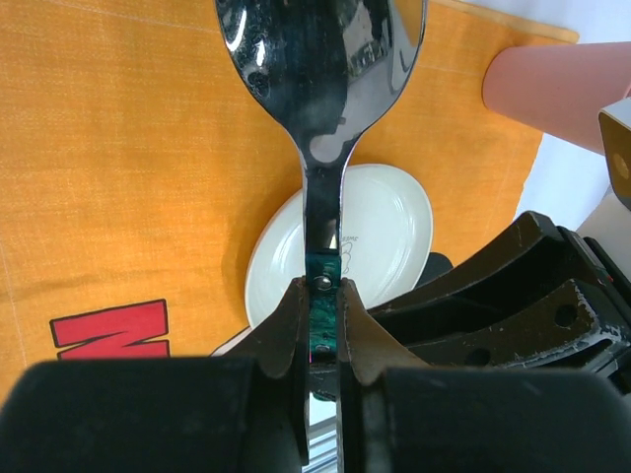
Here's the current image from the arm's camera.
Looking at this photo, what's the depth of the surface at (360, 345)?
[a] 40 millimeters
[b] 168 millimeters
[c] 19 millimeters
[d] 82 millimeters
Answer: [d] 82 millimeters
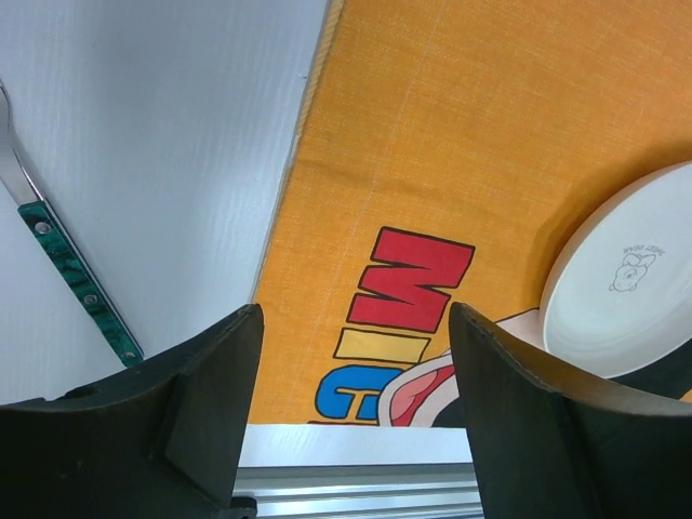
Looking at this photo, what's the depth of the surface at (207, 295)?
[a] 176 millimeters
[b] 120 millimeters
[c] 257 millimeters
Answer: [c] 257 millimeters
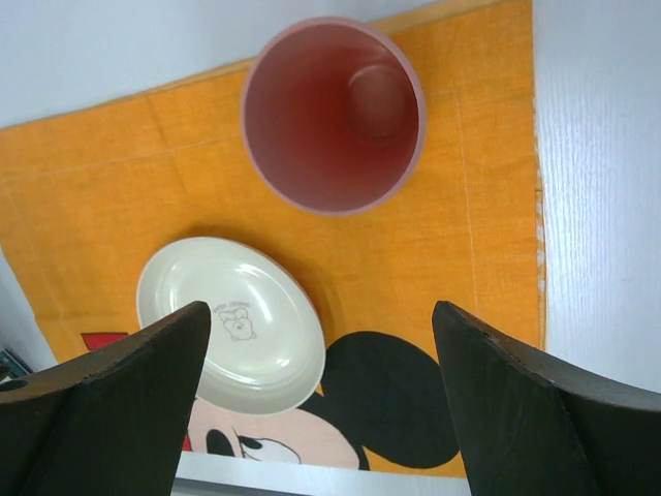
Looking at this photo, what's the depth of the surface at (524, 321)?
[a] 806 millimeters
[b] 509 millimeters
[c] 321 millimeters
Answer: [c] 321 millimeters
